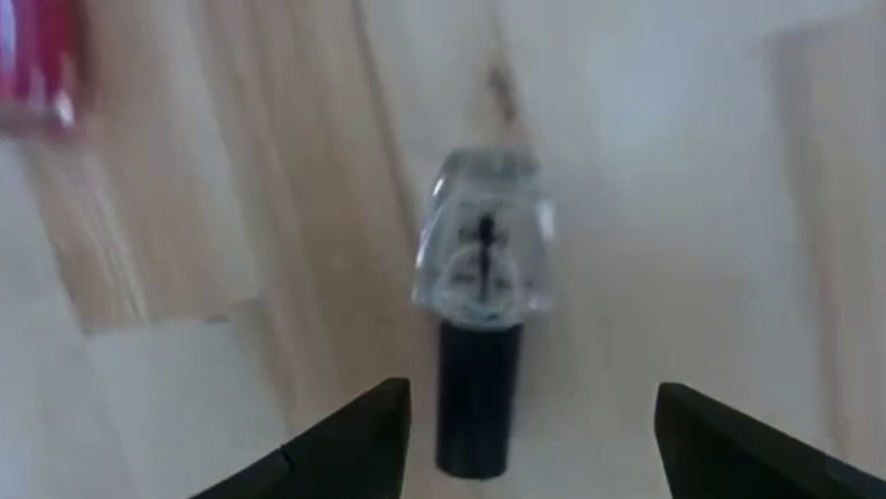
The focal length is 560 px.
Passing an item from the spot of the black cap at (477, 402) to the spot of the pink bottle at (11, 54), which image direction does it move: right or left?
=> left
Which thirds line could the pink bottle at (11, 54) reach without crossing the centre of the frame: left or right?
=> left
